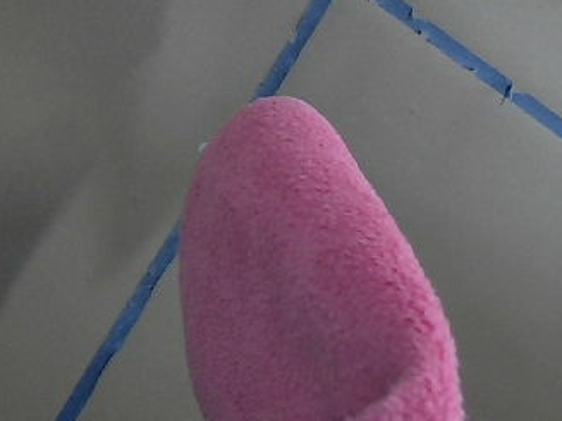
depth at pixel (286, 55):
41.3 cm.
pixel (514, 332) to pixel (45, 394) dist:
27.9 cm.
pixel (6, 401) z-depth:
41.8 cm.
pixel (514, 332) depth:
50.2 cm.
